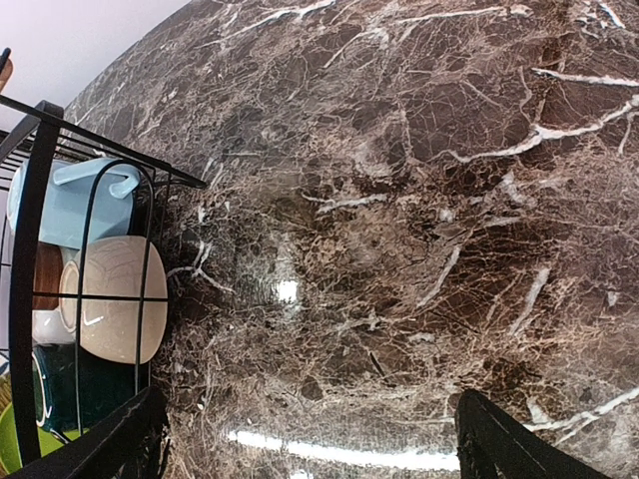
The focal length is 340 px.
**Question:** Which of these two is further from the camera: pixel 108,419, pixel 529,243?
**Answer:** Pixel 529,243

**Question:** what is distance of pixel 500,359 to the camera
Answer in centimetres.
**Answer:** 16.1 centimeters

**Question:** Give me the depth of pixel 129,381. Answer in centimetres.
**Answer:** 26.7 centimeters

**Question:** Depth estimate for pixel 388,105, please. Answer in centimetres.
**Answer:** 21.5 centimeters

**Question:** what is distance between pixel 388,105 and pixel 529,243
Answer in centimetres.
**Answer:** 12.7 centimeters

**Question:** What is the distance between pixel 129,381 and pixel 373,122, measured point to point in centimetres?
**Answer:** 30.0 centimeters

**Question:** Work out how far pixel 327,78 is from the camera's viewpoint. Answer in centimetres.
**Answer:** 24.2 centimeters

